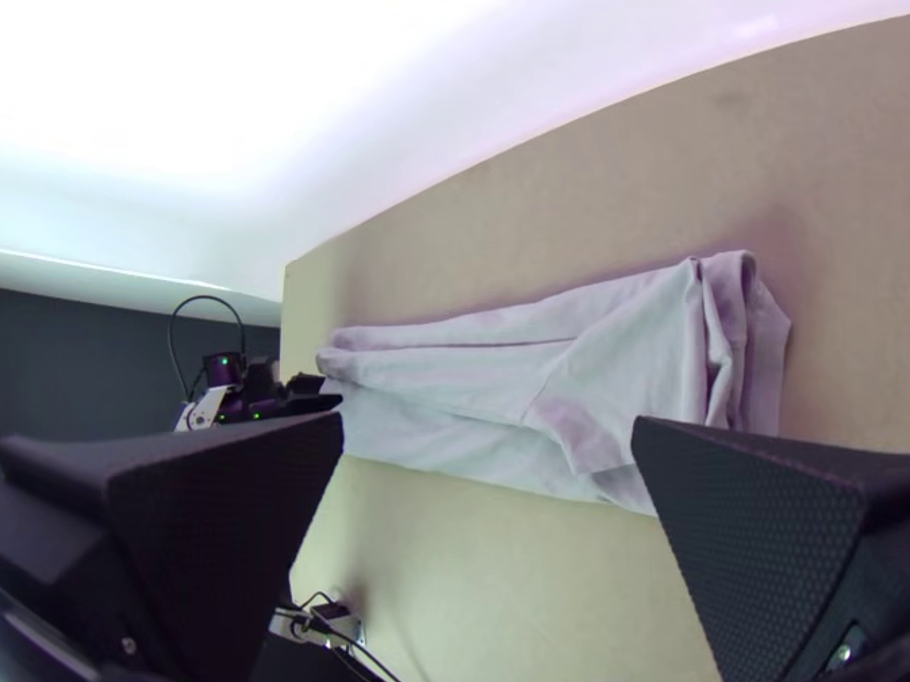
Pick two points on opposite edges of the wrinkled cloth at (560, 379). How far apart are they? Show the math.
Real size ≈ 18.6 cm
Opposite edges: (545, 300), (585, 500)
Apparent size = √((585 - 545)² + (500 - 300)²) = 204 px
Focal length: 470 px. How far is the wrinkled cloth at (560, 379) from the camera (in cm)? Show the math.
Depth = focal length · real size / apparent size = 470 · 18.6 / 204 = 42.9 cm
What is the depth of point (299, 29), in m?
0.333
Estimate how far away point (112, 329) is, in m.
1.397
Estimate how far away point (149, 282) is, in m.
1.073
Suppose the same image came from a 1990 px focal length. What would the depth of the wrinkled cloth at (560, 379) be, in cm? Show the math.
Depth = focal length · real size / apparent size = 1990 · 18.6 / 204 = 181.4 cm
